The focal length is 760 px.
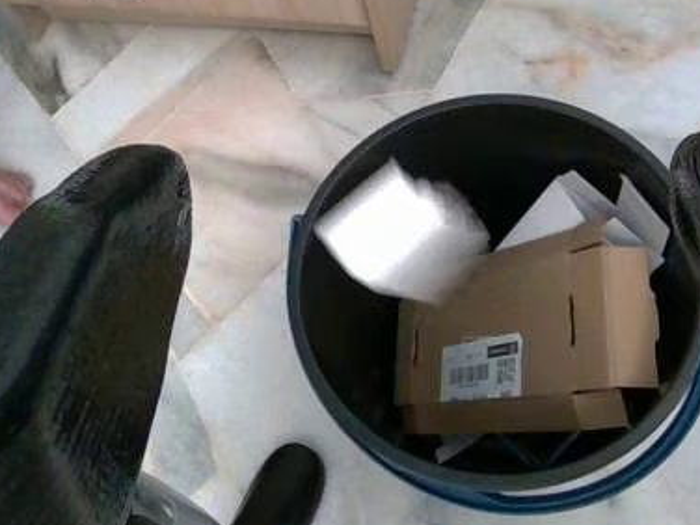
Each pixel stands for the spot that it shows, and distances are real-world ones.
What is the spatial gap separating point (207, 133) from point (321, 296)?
1.507ft

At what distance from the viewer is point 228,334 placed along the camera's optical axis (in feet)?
2.832

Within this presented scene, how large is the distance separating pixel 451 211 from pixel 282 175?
339 millimetres

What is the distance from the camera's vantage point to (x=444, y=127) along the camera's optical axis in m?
0.601

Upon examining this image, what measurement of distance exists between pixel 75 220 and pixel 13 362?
16mm

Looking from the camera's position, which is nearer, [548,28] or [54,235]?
[54,235]

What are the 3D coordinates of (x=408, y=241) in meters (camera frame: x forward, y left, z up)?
(0.629, -0.049, 0.019)

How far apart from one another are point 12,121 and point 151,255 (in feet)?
3.595

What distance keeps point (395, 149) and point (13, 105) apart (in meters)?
0.709

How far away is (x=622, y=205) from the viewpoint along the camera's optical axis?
0.584 metres

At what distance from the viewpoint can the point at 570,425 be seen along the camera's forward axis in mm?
561

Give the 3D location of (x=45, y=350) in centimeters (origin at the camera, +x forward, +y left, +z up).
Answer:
(6.2, 2.5, -0.7)

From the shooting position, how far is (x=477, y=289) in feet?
2.217

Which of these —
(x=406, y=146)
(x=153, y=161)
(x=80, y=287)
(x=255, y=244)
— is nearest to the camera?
(x=80, y=287)

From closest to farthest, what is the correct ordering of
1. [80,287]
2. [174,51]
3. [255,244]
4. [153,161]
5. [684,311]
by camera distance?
[80,287]
[153,161]
[684,311]
[255,244]
[174,51]

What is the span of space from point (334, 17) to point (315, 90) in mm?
116

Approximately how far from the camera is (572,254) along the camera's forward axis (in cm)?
58.7

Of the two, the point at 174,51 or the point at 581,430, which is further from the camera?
the point at 174,51

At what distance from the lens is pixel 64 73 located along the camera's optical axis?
107.3 centimetres

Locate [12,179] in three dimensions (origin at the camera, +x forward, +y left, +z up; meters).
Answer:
(0.987, 0.444, 0.110)

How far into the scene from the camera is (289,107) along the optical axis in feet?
3.189

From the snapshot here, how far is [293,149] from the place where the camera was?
0.946 m
